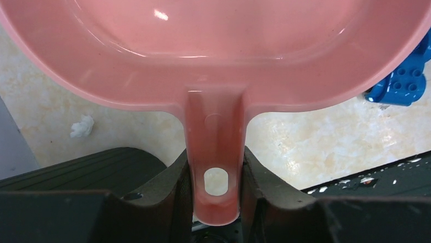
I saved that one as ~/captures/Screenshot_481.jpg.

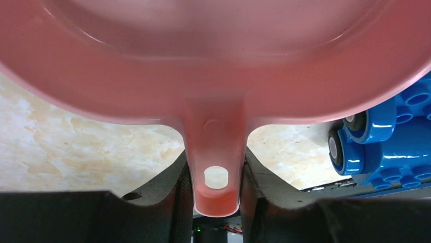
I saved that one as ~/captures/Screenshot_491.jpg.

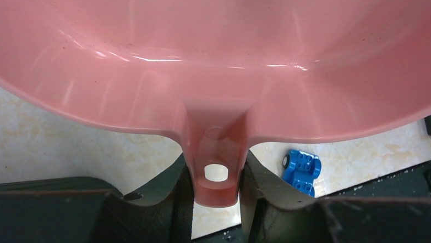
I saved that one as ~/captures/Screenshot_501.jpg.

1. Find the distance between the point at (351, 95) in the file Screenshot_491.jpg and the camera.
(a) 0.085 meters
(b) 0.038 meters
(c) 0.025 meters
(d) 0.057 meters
(a)
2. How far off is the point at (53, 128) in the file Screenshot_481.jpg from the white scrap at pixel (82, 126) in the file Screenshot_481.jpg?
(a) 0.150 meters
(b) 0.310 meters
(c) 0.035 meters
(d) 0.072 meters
(d)
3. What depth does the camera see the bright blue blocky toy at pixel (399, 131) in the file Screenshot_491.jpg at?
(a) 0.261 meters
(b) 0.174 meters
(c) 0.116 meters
(c)
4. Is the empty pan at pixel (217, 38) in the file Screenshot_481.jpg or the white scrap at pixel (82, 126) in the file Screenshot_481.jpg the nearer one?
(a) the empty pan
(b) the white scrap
(a)
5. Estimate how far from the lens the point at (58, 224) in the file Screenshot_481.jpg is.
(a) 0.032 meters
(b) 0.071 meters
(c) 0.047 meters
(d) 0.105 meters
(a)
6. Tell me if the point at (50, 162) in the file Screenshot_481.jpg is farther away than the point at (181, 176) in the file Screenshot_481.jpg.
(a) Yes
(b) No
(a)
